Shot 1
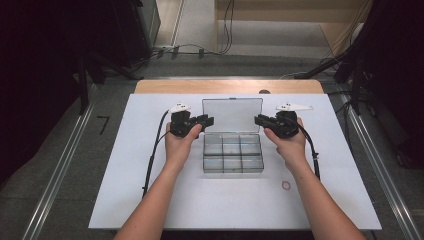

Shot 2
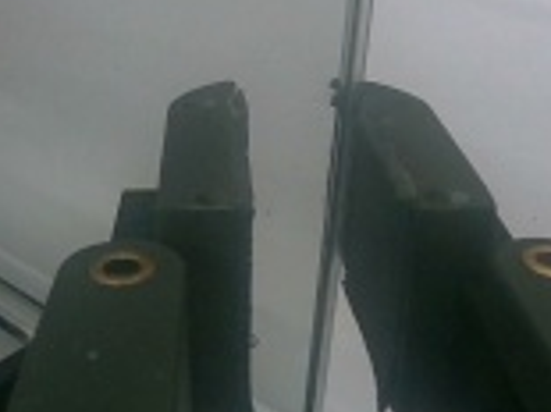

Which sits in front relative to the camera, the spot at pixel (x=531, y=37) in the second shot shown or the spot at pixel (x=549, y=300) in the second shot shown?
The spot at pixel (x=549, y=300) in the second shot shown is closer.
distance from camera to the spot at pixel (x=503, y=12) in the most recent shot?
Maybe 0.243 m.
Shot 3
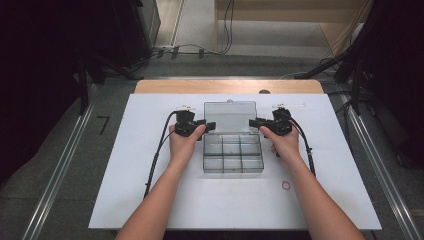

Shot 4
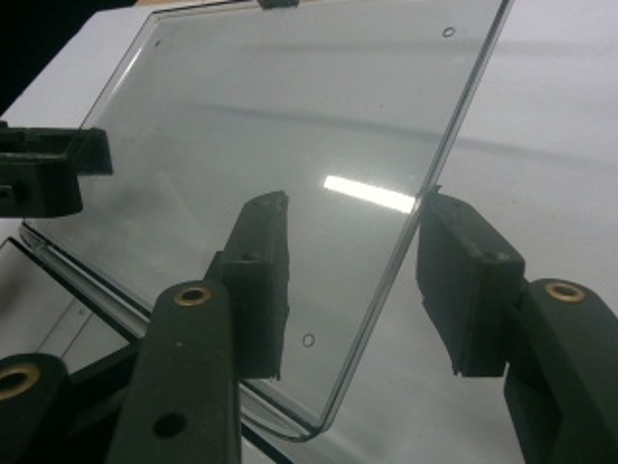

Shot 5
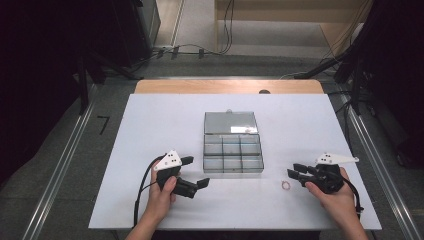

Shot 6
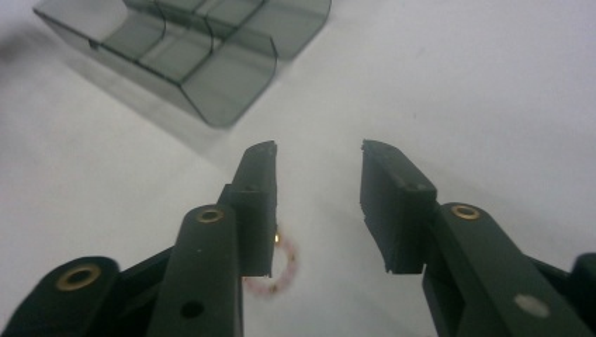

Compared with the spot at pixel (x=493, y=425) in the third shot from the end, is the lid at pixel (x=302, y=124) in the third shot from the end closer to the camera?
no
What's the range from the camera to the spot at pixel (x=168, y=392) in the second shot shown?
It's about 0.055 m away.
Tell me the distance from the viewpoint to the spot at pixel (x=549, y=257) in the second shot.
Roughly 0.075 m.
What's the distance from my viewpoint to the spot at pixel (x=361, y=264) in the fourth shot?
Roughly 0.154 m from the viewpoint.
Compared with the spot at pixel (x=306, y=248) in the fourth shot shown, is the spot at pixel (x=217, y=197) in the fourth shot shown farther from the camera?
yes
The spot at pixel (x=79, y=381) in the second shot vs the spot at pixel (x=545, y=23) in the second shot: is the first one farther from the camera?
no
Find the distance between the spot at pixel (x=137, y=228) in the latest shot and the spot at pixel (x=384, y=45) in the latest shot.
About 0.177 m.
